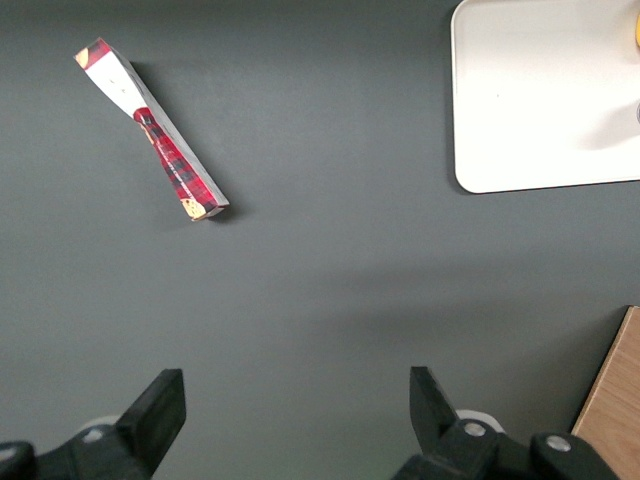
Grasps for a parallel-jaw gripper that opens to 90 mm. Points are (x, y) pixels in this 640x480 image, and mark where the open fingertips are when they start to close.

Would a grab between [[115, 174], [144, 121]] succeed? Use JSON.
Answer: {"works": false, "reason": "finger_hits_object"}

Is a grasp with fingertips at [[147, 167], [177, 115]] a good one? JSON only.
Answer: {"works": true}

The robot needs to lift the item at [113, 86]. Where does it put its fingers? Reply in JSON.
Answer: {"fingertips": [[145, 146], [168, 113]]}

